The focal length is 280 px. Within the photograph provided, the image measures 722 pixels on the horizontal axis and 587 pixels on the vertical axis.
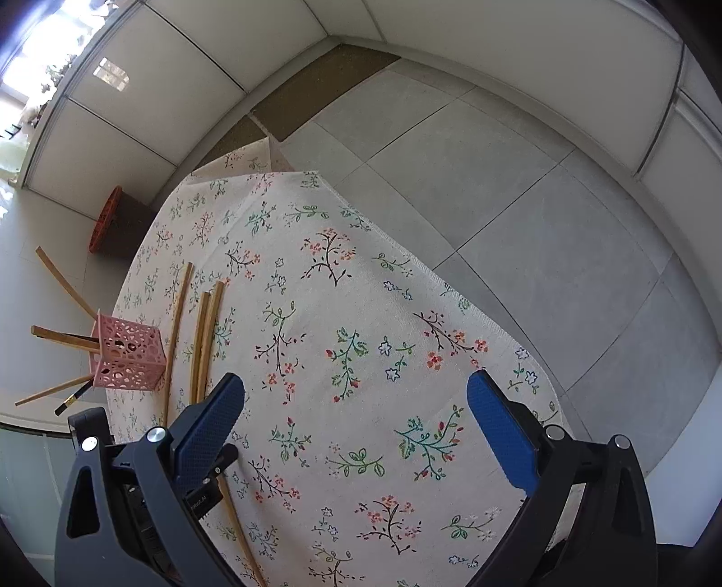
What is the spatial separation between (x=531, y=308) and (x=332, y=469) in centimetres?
37.1

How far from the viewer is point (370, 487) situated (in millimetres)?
167

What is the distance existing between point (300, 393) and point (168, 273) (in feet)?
0.939

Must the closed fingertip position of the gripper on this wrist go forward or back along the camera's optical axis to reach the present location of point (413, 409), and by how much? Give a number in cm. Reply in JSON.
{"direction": "forward", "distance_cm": 4.1}

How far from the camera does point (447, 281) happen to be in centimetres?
44.5

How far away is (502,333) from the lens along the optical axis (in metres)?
0.180

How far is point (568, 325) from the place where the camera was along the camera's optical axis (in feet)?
1.127

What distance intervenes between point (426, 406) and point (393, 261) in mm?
123

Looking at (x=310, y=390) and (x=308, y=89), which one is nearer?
(x=310, y=390)

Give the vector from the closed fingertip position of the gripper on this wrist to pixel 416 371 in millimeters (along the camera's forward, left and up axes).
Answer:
(46, -38, -11)

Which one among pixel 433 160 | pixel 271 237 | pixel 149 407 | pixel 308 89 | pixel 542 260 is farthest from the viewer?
pixel 308 89

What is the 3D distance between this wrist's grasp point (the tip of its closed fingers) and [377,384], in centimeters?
6.1

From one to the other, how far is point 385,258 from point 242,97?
105.5 cm

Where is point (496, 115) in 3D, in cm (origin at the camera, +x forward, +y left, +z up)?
(46.6, -31.5, 41.1)

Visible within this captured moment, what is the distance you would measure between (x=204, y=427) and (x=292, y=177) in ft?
0.930

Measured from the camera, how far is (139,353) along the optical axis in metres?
0.268

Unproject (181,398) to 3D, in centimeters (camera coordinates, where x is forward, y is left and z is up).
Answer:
(27.3, 21.2, -12.0)

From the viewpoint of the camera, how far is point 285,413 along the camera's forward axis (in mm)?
209

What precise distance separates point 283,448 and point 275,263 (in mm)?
165

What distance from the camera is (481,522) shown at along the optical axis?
12.8cm

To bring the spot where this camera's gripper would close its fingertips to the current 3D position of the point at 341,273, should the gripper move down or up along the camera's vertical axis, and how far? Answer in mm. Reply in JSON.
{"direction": "up", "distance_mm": 56}

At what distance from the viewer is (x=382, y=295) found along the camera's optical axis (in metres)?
0.199

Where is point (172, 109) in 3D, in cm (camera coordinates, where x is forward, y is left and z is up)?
(66.8, 67.1, 69.3)

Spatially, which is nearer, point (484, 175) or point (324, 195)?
point (324, 195)

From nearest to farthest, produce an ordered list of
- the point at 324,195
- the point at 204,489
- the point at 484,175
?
the point at 204,489 → the point at 324,195 → the point at 484,175

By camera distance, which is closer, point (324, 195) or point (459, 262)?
point (324, 195)

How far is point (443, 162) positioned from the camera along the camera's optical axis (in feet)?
1.627
